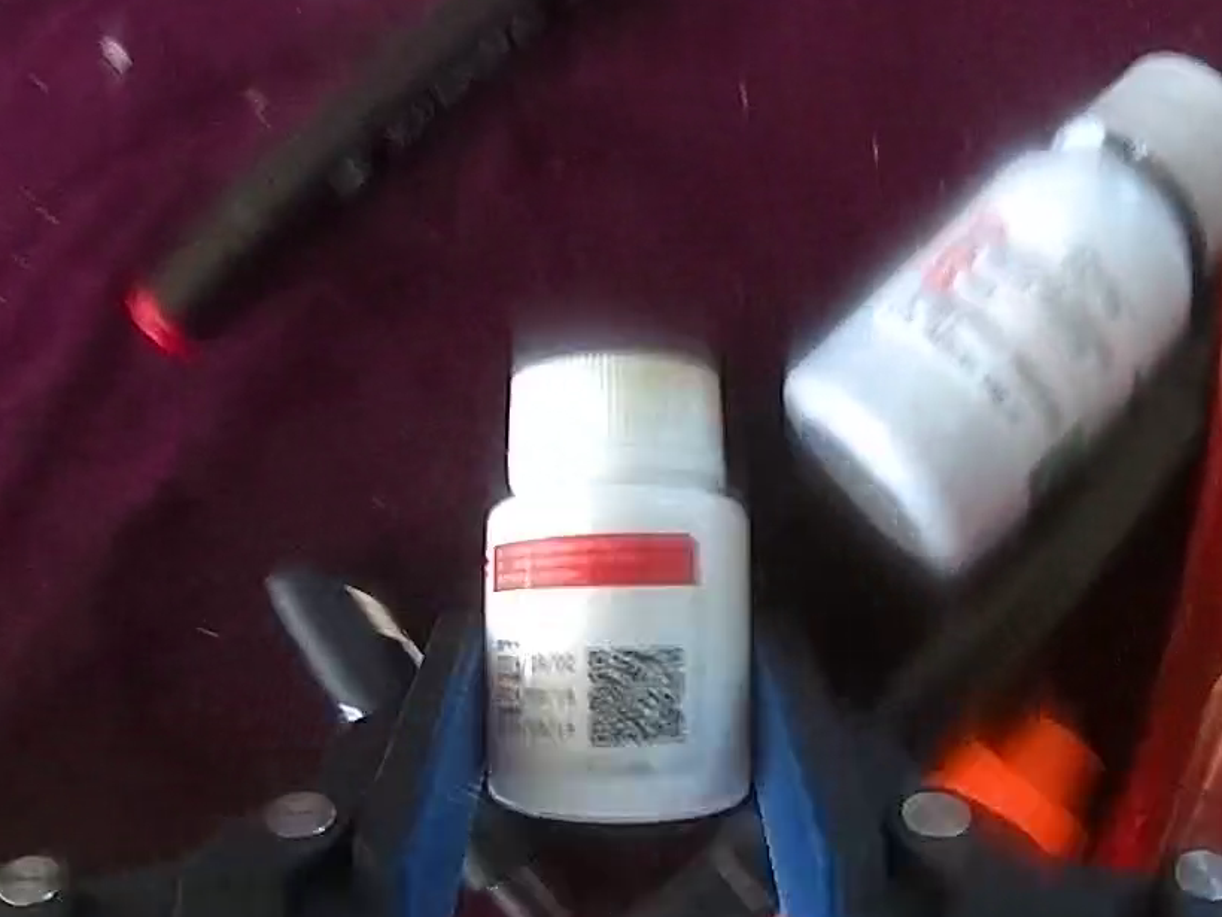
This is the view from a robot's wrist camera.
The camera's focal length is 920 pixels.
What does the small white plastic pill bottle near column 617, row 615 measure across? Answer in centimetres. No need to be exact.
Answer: Approximately 3 cm
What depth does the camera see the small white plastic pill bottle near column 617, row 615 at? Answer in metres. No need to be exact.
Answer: Approximately 0.10 m
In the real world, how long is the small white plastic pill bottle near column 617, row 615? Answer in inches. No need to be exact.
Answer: Approximately 2 in
